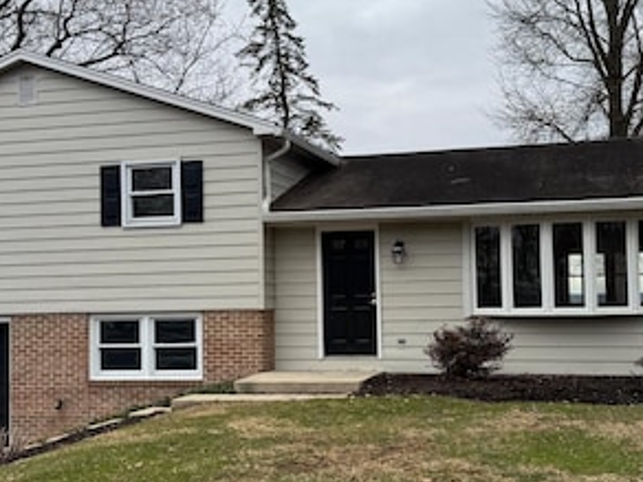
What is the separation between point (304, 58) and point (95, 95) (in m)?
22.5

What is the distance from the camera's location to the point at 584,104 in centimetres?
2576

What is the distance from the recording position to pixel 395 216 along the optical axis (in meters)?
13.8

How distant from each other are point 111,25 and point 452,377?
733 inches

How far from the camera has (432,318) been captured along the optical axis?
46.0ft

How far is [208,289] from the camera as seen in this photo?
1424cm

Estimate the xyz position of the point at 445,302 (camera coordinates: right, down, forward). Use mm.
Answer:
(1920, 959, 14011)

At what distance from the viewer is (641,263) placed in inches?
522

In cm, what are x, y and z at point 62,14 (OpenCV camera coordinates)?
(-783, -685, 2755)

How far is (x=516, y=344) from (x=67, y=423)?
7.27 m

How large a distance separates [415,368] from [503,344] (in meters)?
1.73

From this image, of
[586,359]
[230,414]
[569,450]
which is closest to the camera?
[569,450]

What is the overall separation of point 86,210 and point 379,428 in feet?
24.3

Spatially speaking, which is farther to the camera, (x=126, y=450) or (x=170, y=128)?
(x=170, y=128)

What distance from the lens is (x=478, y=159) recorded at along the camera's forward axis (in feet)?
52.6

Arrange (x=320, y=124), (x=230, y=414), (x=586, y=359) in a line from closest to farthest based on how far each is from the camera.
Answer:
(x=230, y=414) → (x=586, y=359) → (x=320, y=124)

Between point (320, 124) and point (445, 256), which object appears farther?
point (320, 124)

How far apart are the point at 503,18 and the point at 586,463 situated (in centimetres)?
2043

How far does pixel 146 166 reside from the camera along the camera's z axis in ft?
48.0

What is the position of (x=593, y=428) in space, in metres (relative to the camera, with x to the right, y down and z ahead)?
(2.74, 1.89, 9.12)

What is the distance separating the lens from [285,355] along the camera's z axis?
47.9 ft

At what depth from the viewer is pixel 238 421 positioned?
10061 mm

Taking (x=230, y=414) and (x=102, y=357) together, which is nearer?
(x=230, y=414)
